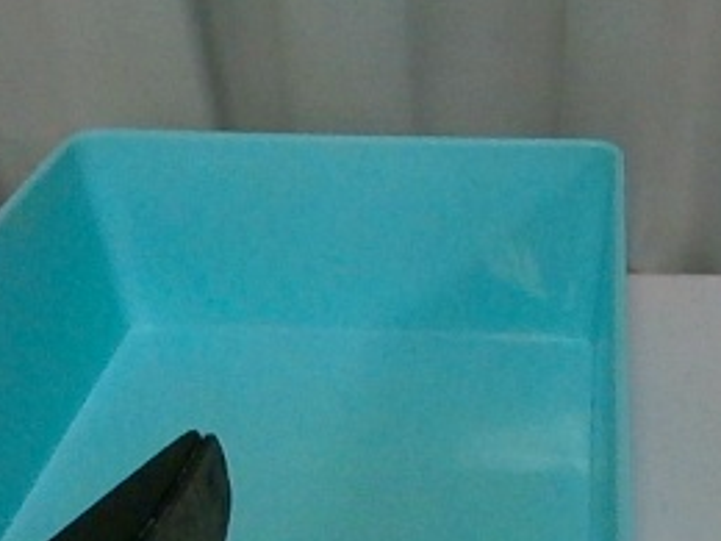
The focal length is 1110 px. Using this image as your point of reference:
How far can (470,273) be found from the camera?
1.693ft

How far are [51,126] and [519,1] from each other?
0.24 m

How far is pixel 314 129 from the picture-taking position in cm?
53.6

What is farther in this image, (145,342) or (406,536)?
(145,342)

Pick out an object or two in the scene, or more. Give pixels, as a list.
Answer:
- turquoise bin (336, 176)

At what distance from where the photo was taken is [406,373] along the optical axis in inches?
20.30

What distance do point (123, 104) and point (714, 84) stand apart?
0.28 metres

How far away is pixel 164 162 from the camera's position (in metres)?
0.51

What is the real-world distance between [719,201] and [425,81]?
0.16m

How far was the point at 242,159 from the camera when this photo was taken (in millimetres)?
504

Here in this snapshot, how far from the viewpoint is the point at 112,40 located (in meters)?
0.52

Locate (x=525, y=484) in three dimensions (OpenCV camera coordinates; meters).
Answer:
(0.067, 0.086, 0.450)

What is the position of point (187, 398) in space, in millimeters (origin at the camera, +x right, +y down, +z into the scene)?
(-75, 56, 517)

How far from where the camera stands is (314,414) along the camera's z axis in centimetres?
49.9

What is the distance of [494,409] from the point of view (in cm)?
49.0

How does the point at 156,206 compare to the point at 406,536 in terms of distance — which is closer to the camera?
the point at 406,536

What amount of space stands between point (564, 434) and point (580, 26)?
178 mm
